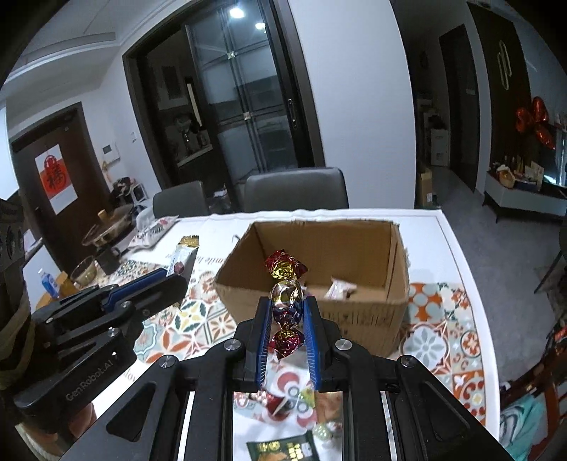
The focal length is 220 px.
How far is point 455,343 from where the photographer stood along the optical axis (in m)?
0.245

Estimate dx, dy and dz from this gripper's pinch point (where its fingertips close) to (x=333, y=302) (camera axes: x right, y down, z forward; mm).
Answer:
(45, 21, 80)

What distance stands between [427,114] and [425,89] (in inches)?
22.04

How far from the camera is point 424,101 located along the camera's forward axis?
2.522 m

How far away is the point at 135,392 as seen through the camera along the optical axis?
0.151 feet

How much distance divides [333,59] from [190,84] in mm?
3032

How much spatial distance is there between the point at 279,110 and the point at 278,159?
371mm

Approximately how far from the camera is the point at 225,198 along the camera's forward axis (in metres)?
2.407

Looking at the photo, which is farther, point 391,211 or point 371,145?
point 371,145

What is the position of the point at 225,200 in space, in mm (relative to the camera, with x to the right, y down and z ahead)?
(-702, -504, 2415)

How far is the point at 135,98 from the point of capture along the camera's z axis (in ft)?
4.198

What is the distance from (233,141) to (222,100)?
0.346 metres

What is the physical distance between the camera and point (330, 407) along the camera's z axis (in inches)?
8.34

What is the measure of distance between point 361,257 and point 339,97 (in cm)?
112.0

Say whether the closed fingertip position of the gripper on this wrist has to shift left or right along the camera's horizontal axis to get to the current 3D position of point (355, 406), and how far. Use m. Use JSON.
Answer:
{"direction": "right", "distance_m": 0.018}

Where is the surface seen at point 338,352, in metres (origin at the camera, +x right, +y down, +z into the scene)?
(0.019, 0.040, 0.073)

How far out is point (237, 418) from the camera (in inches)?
9.43

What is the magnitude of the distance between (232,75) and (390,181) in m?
1.314

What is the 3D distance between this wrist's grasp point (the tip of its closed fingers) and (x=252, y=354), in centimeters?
5.9

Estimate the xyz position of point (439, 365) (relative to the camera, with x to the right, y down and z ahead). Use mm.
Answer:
(229, 181, 231)

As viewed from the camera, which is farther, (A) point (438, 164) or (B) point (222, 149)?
(A) point (438, 164)

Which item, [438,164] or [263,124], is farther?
[438,164]

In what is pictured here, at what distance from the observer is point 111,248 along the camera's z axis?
66.3 cm

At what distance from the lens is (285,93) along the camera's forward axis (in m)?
1.162

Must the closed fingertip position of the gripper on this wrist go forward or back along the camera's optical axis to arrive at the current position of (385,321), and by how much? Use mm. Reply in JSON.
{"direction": "forward", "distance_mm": 76}

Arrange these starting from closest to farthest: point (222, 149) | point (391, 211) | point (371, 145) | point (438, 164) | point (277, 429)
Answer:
point (277, 429)
point (391, 211)
point (371, 145)
point (222, 149)
point (438, 164)

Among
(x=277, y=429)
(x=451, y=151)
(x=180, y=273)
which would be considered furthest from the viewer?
(x=451, y=151)
